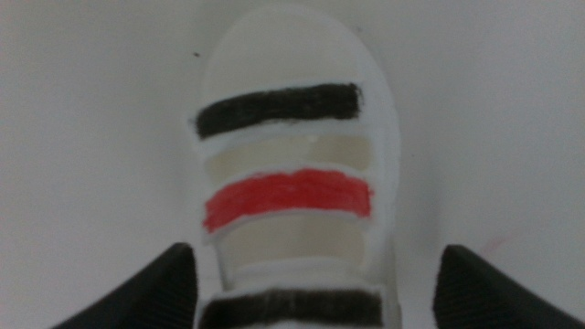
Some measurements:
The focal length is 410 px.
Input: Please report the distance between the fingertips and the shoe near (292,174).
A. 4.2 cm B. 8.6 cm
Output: A
